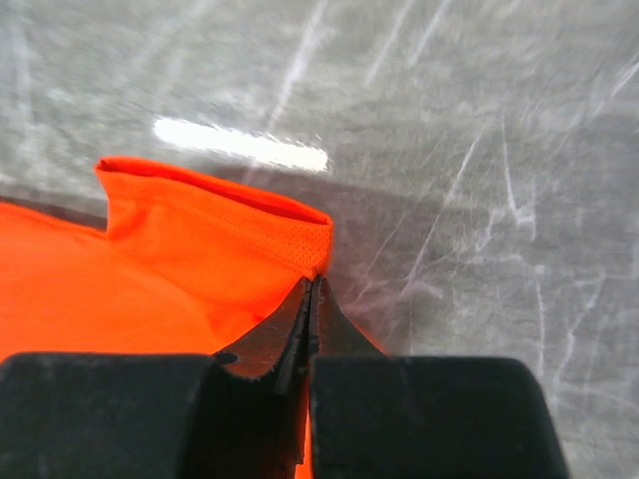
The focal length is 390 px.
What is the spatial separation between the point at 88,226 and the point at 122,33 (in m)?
0.13

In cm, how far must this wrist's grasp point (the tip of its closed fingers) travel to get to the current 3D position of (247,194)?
5.9

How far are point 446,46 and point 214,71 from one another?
13.8 centimetres

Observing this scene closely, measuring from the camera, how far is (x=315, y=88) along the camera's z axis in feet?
0.75

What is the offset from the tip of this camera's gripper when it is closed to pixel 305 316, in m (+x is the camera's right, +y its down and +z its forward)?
(-0.001, 0.003, -0.045)

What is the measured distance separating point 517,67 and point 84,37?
271 millimetres

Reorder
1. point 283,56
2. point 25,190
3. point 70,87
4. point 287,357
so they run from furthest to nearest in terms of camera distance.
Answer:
point 25,190 → point 70,87 → point 283,56 → point 287,357

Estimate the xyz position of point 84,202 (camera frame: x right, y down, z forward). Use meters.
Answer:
(-0.175, -0.026, 0.281)

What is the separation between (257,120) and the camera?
240mm

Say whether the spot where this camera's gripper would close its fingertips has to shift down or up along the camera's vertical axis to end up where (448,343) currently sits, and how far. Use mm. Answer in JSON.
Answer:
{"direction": "down", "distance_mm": 46}

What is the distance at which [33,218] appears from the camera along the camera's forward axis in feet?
0.94

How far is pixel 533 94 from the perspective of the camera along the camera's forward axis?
203 millimetres

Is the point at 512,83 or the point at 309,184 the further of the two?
the point at 309,184

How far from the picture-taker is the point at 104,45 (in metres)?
0.26

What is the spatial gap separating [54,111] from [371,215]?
0.23 meters

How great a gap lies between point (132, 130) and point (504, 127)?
23.3cm

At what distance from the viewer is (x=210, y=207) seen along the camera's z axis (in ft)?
0.61

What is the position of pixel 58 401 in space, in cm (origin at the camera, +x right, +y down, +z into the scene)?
(-2.2, 1.3, 3.2)

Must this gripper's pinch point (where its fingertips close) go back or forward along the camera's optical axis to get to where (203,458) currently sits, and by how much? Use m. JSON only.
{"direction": "back", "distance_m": 0.115}

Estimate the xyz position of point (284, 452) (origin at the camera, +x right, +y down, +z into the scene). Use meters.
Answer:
(-0.008, 0.039, 0.071)

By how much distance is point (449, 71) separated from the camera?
21.0cm

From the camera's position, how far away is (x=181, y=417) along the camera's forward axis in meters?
0.03

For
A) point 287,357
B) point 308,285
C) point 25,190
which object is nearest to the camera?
point 287,357

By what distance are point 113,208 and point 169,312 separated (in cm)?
7.9

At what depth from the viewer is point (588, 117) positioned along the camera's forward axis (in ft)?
0.65

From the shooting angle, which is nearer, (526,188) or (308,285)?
(308,285)
